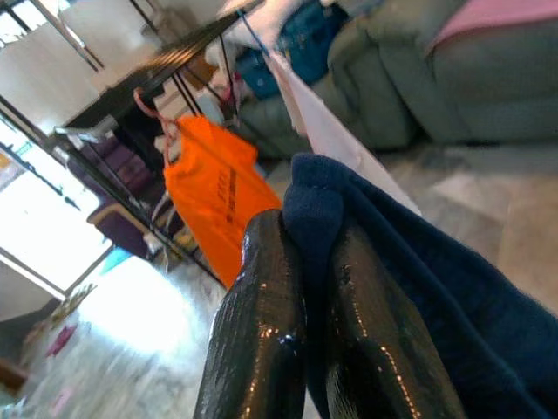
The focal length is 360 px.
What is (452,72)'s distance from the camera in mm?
1035

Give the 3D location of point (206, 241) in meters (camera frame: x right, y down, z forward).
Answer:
(-0.157, 0.071, 0.735)

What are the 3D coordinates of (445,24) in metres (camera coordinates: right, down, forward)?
(0.474, -0.524, 0.999)

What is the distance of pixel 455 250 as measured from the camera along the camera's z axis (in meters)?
0.098

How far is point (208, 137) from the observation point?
2.920 feet

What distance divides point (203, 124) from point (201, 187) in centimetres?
19.7

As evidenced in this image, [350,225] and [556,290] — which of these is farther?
[556,290]

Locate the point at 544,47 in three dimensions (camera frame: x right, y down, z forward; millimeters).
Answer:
(648, -392, 856)

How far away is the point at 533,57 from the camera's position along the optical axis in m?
0.882

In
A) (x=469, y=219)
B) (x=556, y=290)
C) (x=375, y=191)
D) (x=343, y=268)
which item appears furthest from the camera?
(x=469, y=219)

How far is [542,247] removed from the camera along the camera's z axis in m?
0.883

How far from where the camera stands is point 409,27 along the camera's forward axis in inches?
39.99

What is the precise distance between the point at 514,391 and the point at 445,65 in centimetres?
114.6

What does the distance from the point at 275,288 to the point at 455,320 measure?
2.17 inches

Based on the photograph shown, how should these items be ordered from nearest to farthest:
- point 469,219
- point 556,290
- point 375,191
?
1. point 375,191
2. point 556,290
3. point 469,219

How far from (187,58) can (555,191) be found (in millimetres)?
1034

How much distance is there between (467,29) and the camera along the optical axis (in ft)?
3.000

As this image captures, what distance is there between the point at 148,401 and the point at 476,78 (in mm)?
1585

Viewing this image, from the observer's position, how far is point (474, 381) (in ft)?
0.277

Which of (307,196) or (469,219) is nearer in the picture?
(307,196)

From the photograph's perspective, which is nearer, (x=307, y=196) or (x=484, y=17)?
(x=307, y=196)

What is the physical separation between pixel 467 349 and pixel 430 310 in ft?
0.042

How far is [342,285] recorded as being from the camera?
0.208ft
